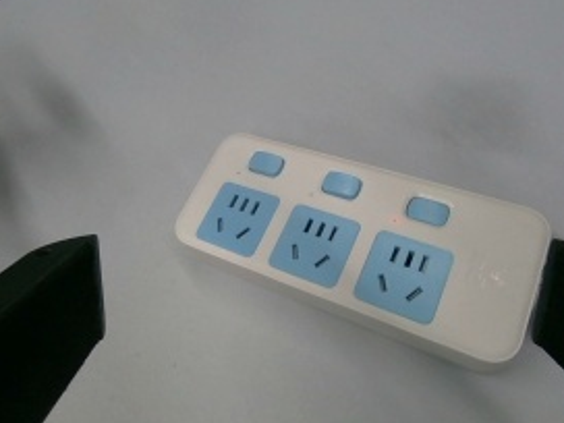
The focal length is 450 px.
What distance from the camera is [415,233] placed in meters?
0.201

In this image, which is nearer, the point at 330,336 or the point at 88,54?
the point at 330,336

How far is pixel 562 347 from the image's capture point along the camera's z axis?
0.086 meters

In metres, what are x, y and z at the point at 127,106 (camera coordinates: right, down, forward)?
(-0.112, -0.076, 0.324)

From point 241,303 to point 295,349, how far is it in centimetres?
3.8

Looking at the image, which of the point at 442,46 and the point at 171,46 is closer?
the point at 442,46

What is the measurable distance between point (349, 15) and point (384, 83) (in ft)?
0.228

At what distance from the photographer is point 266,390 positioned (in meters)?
0.213

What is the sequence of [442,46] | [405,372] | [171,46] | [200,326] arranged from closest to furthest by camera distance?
[405,372] < [200,326] < [442,46] < [171,46]

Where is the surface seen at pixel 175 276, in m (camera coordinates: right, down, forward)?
(-0.060, 0.037, 0.253)

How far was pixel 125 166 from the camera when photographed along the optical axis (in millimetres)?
299

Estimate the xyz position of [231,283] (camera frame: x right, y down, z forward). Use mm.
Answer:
(-28, 39, 243)

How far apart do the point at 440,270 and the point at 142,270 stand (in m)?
0.163

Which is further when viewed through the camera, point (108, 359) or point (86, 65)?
point (86, 65)

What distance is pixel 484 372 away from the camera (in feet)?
0.640

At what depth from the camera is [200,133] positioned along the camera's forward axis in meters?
0.296

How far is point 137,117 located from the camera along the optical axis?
0.317m

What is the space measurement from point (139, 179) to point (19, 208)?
0.091 metres

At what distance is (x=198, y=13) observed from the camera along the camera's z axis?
0.355m

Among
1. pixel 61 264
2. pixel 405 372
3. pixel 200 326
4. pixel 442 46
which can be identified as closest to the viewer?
pixel 61 264

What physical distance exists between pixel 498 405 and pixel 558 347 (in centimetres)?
12.2

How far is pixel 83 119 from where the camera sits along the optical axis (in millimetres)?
330

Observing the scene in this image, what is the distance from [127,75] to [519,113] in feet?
0.880
